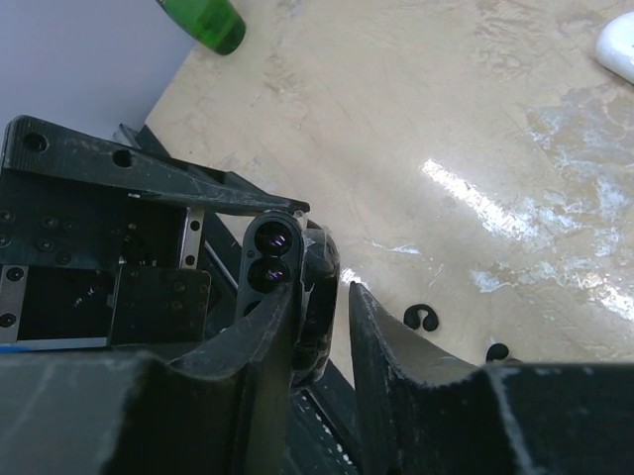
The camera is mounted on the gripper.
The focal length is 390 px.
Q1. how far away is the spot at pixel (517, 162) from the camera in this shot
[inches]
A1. Somewhere near 12.0 in.

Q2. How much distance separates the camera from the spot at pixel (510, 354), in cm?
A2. Approximately 27.6 cm.

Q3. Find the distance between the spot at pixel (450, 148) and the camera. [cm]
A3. That's 33.5 cm.

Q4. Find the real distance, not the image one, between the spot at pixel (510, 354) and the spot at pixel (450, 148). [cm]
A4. Somewhere around 17.3 cm.

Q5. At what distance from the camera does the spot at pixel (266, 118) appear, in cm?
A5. About 46.6 cm.

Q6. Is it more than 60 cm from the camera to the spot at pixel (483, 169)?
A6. No

